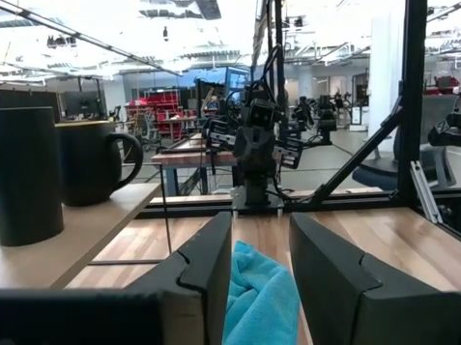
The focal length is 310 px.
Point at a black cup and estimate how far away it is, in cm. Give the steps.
Position in the image: (90, 155)
Endpoints: (98, 121), (104, 200)
Apparent size = sqrt((104 - 98)**2 + (200 - 121)**2) = 79 px
Actual size ~ 10.8 cm
Depth = focal length * actual size / apparent size = 310 * 10.8 / 79 = 42.4 cm
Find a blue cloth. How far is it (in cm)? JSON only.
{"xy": [264, 296], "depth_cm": 39.5}
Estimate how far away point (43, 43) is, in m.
5.223
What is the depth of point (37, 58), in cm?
528.6
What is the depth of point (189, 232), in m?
0.693
